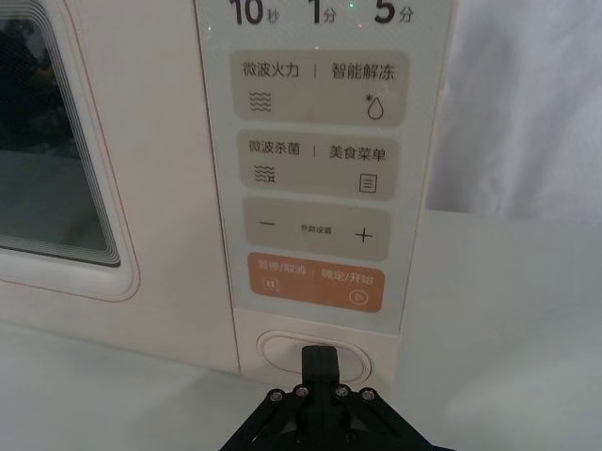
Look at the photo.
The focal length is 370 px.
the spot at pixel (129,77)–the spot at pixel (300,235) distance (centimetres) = 8.7
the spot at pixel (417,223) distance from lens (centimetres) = 13.5
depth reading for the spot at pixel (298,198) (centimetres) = 14.1
